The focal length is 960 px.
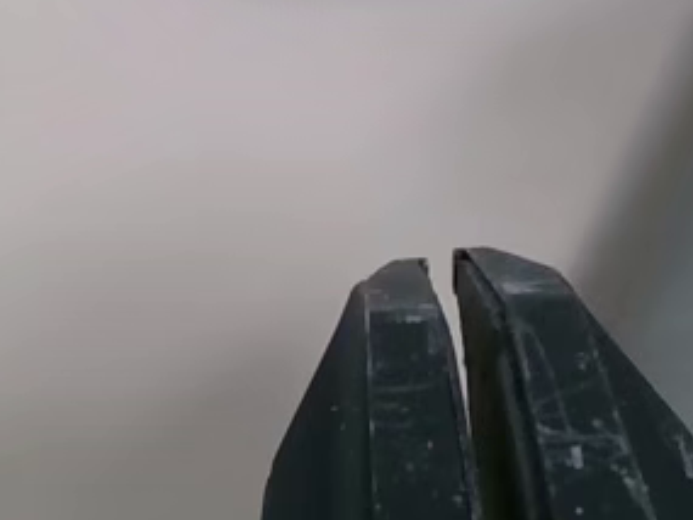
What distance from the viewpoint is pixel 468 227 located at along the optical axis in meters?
0.18

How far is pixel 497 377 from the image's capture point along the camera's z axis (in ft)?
0.25

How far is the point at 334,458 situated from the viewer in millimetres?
70

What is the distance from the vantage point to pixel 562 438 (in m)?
0.07

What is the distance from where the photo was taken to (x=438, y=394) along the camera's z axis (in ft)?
0.24

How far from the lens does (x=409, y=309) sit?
82 millimetres

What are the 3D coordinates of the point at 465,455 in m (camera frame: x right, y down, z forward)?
(0.008, 0.014, 0.068)

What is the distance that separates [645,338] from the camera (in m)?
0.15

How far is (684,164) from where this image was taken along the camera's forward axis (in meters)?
0.18

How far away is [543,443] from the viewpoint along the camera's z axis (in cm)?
6.9

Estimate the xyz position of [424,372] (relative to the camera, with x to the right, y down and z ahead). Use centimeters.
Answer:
(0.6, 0.9, 7.5)

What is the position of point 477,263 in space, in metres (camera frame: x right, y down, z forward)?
(0.013, 0.000, 0.093)
